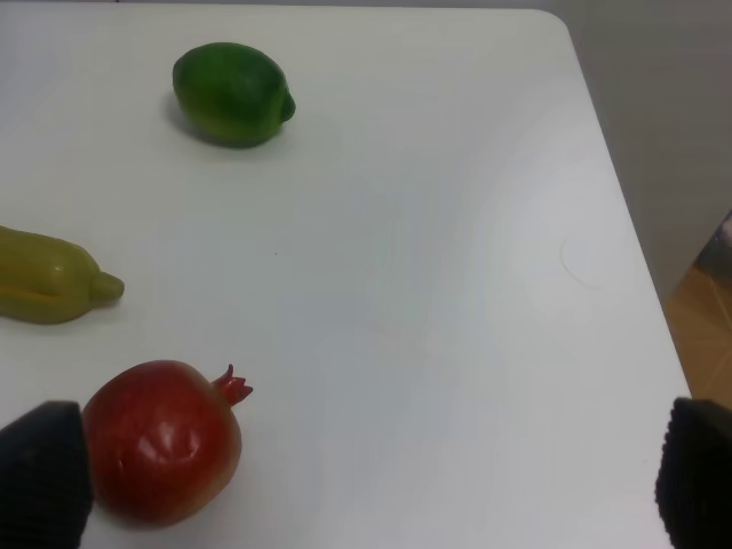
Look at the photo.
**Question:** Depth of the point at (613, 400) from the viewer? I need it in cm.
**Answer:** about 41.8 centimeters

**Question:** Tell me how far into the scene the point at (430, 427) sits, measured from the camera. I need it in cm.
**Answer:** about 40.5 centimeters

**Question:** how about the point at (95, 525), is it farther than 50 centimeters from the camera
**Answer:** no

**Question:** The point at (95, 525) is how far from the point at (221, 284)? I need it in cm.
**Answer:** about 16.6 centimeters

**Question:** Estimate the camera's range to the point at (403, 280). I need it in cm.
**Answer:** about 47.1 centimeters

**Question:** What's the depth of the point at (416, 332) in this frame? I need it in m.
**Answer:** about 0.446 meters

